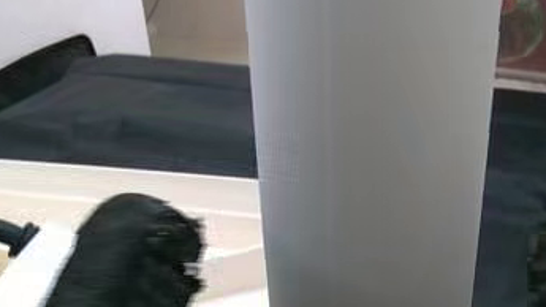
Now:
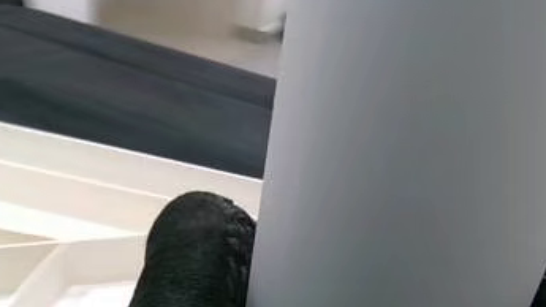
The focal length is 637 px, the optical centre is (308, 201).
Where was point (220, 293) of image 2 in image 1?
on the gripper
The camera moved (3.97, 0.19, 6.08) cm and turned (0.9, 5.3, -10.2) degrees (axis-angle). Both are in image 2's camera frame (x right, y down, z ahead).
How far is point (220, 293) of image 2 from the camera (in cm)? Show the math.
Same point in image 1: it moves with the camera, so can't triangulate
Depth by eye: about 7.1 cm
